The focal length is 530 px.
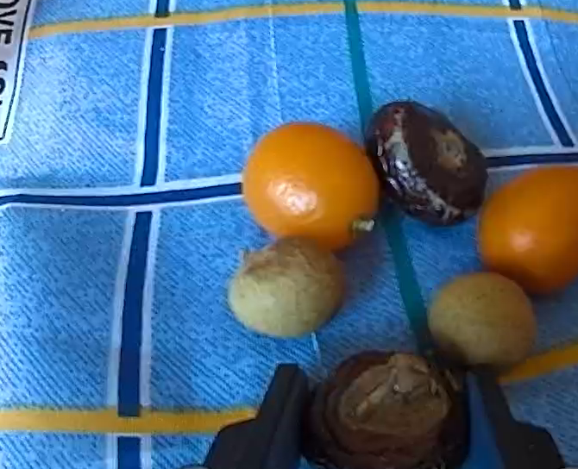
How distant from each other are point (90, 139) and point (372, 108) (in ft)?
0.34

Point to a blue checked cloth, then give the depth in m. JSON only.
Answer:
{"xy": [262, 57], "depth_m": 0.196}

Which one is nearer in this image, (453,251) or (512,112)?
(453,251)

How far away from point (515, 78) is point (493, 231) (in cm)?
10.0

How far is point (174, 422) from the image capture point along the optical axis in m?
0.12

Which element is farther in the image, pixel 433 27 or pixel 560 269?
pixel 433 27

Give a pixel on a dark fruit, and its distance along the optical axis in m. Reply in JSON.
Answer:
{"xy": [387, 428], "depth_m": 0.096}

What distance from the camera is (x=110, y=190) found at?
0.17 meters

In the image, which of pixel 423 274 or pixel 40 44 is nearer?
pixel 423 274

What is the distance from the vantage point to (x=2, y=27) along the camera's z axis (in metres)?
0.20

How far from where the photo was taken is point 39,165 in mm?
180

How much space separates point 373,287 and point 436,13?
5.21 inches

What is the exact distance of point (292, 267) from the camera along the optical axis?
0.417 ft

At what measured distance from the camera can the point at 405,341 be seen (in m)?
0.14

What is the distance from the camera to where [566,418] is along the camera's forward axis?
0.11 metres

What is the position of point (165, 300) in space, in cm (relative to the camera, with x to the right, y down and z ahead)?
(-3.5, 1.8, 14.5)

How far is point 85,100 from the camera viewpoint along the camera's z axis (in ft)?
0.61

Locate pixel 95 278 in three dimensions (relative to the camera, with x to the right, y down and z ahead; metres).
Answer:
(-0.057, 0.012, 0.147)

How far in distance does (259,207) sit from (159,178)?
0.05 meters
